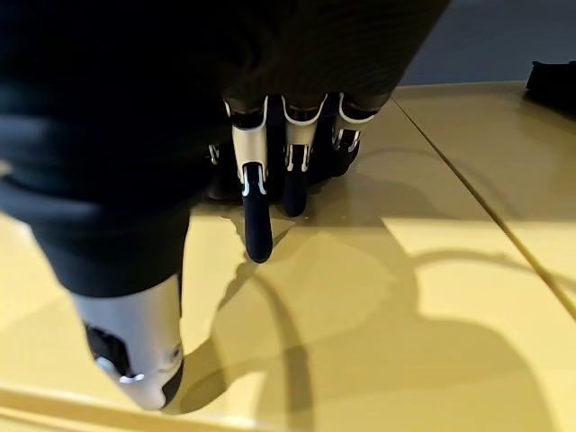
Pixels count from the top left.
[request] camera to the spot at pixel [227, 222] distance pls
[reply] The spot at pixel [227, 222] sits about 16.9 cm away.
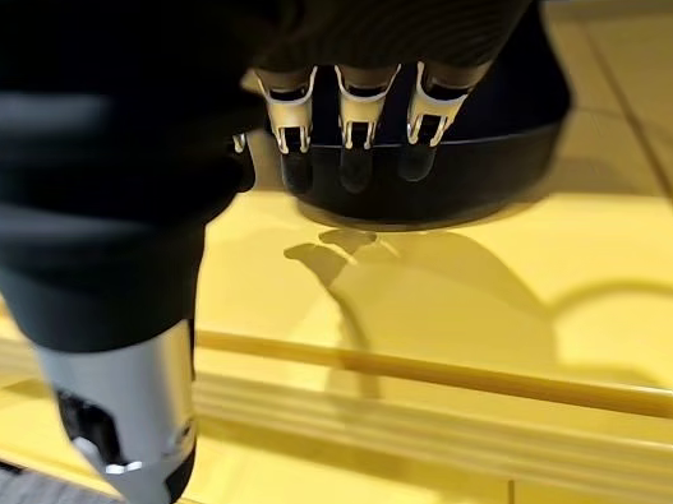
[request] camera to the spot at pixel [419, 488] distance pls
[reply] The spot at pixel [419, 488] sits about 43.6 cm away.
